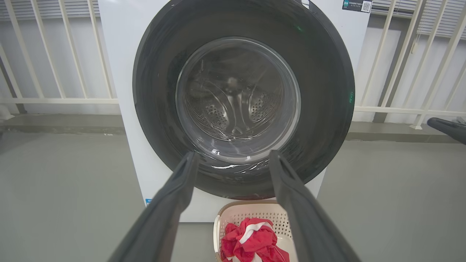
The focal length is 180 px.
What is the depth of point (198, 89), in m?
0.472
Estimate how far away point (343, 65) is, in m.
0.319
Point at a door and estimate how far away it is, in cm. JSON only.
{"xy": [327, 91], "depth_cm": 36.9}
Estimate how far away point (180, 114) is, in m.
0.483
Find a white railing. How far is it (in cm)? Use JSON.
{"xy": [54, 100], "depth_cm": 135.1}
